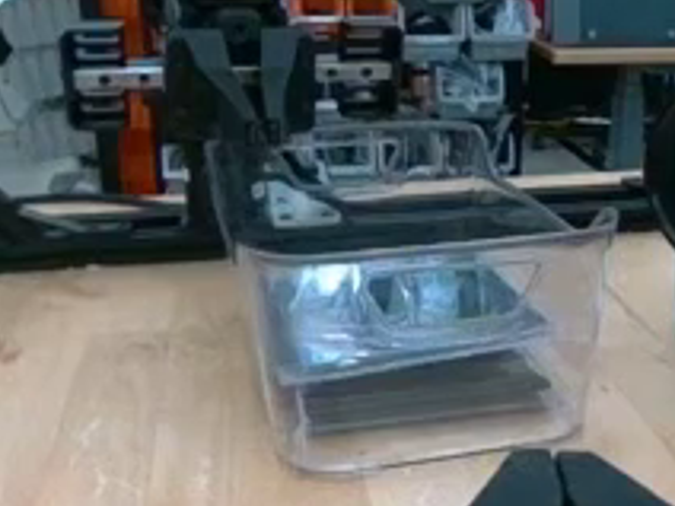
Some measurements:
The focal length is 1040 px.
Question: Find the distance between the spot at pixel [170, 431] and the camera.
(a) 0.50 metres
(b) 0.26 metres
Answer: (a)

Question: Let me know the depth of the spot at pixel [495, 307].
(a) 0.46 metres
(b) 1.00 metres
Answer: (a)

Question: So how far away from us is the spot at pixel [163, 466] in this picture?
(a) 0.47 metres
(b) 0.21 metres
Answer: (a)

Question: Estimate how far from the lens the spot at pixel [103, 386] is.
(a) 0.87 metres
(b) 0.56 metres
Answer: (b)

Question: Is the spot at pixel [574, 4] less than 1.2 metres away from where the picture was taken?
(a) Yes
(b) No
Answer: (b)

